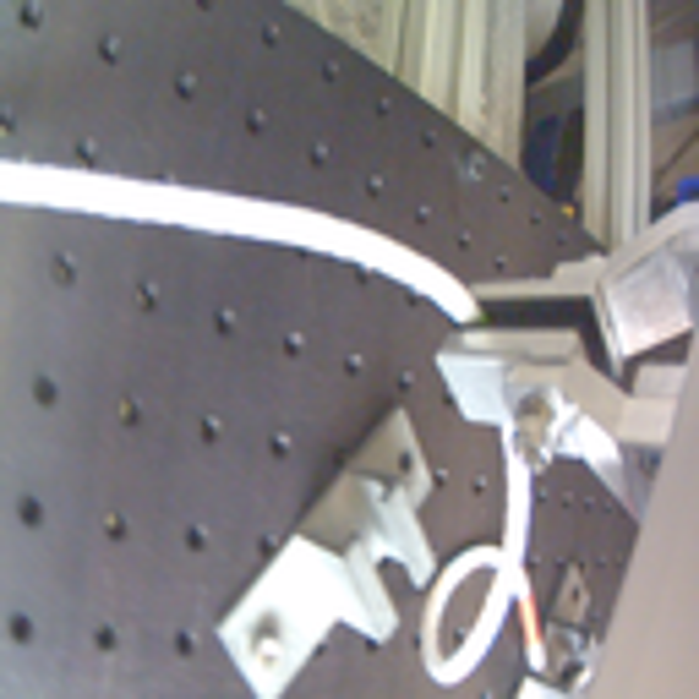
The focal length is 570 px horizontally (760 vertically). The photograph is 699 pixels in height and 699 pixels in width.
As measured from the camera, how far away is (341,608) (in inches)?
7.35

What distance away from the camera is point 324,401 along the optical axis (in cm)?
19.2

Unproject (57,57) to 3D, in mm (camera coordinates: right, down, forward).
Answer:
(-79, -60, 139)

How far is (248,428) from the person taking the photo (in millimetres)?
175

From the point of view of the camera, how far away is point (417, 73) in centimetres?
24.3

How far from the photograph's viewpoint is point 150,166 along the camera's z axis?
15.6cm

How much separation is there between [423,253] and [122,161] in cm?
11.7

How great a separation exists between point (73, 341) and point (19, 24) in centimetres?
6.8

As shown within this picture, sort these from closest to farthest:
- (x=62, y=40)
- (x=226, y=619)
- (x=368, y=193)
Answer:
(x=62, y=40), (x=226, y=619), (x=368, y=193)

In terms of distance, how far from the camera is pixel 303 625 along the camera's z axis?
18.3 cm

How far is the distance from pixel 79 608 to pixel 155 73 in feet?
0.385

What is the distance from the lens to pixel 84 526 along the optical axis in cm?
14.4

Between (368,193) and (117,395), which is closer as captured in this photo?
(117,395)

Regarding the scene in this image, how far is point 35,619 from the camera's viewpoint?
0.135m

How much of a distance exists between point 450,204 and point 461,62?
0.214 ft

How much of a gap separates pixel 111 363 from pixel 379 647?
126 mm

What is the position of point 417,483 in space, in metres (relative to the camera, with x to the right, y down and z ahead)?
(0.028, 0.038, 0.214)

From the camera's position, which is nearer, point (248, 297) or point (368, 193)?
point (248, 297)

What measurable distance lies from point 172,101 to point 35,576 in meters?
0.109

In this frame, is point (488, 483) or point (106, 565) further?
point (488, 483)

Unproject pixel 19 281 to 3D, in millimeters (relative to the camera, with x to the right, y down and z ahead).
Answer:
(-85, -13, 134)

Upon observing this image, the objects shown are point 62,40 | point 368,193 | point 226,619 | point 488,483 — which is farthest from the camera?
point 488,483

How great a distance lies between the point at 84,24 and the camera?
0.143 metres
